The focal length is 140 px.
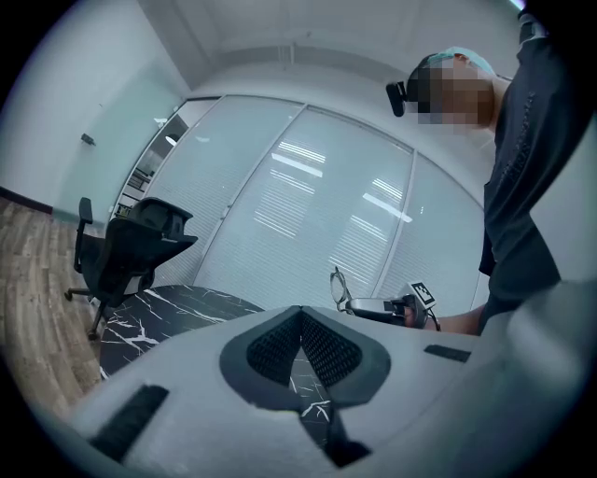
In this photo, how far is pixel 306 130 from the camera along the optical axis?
1011 millimetres

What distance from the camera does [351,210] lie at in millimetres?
875

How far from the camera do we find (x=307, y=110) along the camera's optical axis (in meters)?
1.062

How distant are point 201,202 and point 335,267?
1.053m

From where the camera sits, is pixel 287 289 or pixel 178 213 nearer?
pixel 178 213

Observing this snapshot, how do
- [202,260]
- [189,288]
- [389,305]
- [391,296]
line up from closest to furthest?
[389,305] < [189,288] < [391,296] < [202,260]

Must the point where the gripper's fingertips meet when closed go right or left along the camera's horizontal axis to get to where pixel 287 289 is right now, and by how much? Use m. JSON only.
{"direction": "left", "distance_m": 0.070}

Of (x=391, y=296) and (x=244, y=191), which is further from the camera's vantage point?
(x=244, y=191)

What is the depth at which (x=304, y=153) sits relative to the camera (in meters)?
0.965

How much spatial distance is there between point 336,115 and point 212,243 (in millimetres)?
1513

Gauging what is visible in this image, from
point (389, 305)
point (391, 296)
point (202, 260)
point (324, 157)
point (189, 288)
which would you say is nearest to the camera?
point (389, 305)

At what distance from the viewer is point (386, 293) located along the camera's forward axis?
778 millimetres

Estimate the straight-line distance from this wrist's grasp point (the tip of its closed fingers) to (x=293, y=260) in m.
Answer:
0.730

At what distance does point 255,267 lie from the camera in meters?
0.834

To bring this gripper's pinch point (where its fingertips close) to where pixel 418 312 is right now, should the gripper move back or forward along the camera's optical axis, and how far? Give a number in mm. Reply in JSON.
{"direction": "forward", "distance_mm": 94}

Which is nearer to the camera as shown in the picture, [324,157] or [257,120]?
[324,157]

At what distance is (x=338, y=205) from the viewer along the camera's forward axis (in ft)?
2.899

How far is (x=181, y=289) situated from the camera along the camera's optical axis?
49.7 centimetres

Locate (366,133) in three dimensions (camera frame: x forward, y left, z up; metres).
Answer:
(0.993, -0.590, 0.905)

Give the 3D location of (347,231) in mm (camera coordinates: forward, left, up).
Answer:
(853, -308, 42)

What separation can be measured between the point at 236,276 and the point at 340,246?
26.39 inches

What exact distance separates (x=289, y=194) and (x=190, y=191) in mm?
821

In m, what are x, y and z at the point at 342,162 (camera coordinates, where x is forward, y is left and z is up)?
(0.941, -0.328, 0.552)

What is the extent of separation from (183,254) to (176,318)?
70.3 cm

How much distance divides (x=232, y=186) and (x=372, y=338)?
1099 millimetres

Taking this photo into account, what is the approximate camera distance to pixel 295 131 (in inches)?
39.82

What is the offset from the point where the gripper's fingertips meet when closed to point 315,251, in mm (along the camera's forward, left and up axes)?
(729, -97, -29)
